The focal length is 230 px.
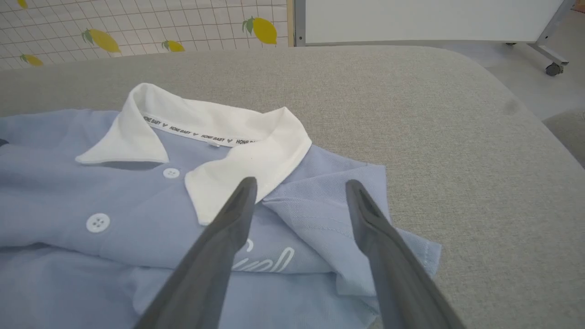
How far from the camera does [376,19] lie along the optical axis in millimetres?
923

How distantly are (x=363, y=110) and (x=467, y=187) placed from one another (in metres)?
0.125

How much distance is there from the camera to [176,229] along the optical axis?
5.88 inches

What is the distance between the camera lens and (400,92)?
0.925 ft

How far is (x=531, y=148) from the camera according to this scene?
0.226 m

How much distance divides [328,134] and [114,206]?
189mm

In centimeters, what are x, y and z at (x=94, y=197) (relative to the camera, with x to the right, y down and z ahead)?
(-14.6, 2.5, 16.2)

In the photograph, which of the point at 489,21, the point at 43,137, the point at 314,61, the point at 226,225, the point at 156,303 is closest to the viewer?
the point at 156,303

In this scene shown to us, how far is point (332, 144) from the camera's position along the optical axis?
0.726 feet

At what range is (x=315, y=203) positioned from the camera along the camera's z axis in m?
0.164

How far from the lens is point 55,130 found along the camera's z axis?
0.726 ft

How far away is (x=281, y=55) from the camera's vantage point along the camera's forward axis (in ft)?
1.141

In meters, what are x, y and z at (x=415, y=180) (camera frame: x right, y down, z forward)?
(0.108, 0.015, 0.199)

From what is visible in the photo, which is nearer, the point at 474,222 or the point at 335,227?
the point at 335,227

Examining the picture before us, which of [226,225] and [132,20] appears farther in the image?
[132,20]

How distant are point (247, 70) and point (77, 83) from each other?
0.804ft

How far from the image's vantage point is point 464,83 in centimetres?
30.0

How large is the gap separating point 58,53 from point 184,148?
42.48 inches

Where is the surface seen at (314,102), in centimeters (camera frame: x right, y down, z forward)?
(2.5, -7.1, 26.3)

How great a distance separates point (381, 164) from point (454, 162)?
0.240 feet

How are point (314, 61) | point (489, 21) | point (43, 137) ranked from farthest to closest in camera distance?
point (489, 21) → point (314, 61) → point (43, 137)

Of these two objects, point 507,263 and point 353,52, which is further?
point 353,52

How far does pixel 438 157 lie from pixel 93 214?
288 mm
